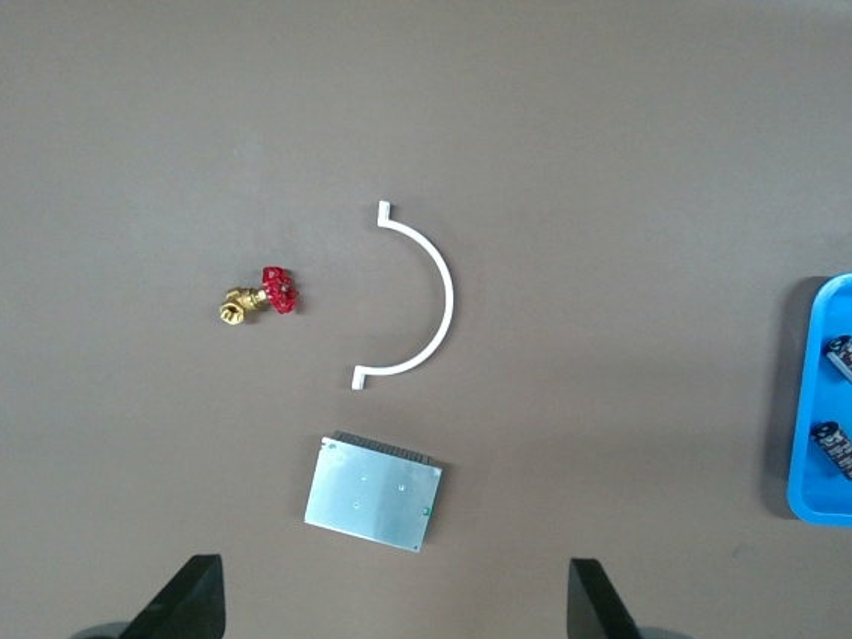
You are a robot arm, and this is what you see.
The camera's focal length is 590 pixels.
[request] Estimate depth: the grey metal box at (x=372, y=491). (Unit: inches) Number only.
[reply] 24.6
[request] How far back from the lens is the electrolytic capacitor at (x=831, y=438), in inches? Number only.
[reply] 23.7
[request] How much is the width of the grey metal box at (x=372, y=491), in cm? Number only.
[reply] 13.0
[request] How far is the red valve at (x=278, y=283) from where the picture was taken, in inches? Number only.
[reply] 23.5
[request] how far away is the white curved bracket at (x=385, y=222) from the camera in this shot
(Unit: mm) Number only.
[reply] 603
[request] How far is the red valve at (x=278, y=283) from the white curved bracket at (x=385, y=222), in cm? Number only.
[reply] 12.6
